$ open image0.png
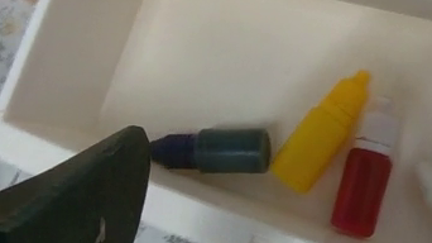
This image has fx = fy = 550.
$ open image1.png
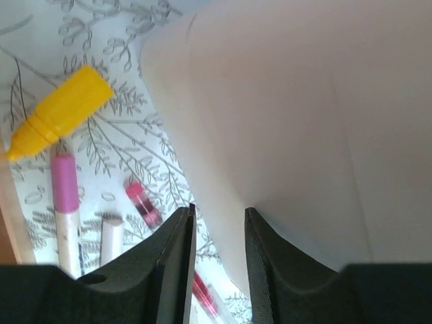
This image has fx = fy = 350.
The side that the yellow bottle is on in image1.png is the left.
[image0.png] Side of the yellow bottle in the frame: right.
